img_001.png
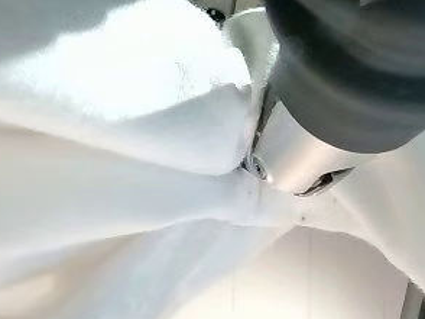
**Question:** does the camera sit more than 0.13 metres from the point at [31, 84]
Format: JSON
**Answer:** {"answer": false}

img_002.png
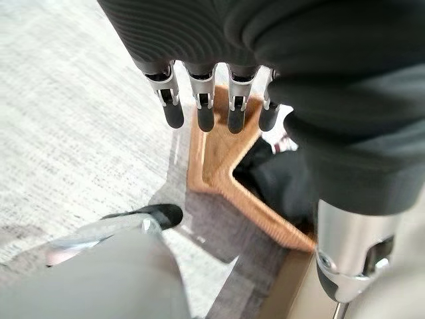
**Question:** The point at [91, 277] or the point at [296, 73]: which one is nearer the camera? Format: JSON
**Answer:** {"answer": "point at [296, 73]"}

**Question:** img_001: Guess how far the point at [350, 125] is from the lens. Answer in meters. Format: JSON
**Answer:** {"answer_m": 0.076}

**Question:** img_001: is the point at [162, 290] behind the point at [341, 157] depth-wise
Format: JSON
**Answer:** {"answer": true}

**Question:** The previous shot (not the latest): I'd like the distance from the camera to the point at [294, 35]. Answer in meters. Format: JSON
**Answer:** {"answer_m": 0.068}

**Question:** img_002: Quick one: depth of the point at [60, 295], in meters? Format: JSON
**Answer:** {"answer_m": 0.154}

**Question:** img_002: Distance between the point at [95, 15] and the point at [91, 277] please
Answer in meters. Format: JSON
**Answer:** {"answer_m": 0.688}

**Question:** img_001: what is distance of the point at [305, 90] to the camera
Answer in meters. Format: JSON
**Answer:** {"answer_m": 0.074}

